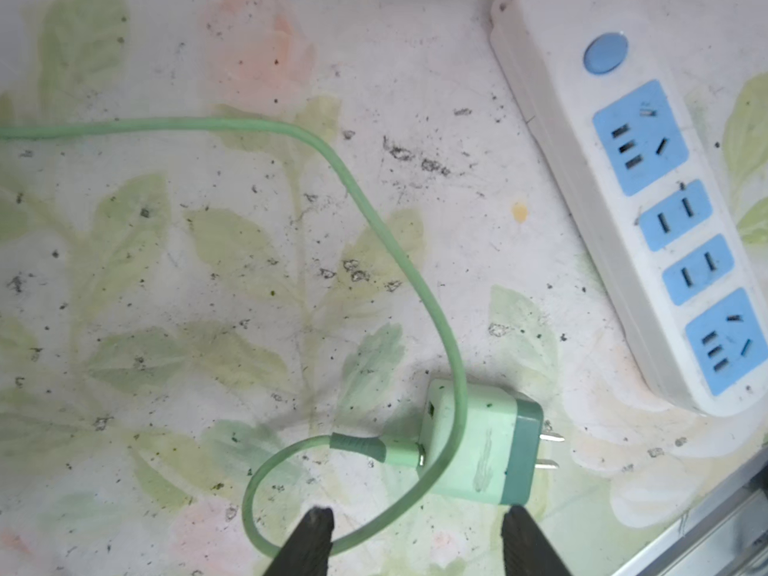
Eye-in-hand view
If this photo were placed immediately to the right of another photo, would the white power strip at pixel x=602, y=107 be closer to the join than to this photo's outer edge?
no
From the wrist camera's view, if the gripper slides right, is it moving away from or toward the white power strip at pixel x=602, y=107?
toward
If the picture were mirrored top-to-bottom, would the plug at pixel x=496, y=460 then sit nearer the bottom edge than the white power strip at pixel x=602, y=107?
no
Moving your eyes upward from the bottom of the picture, which do you hit first: the plug at pixel x=496, y=460 or the white power strip at pixel x=602, y=107?
the plug
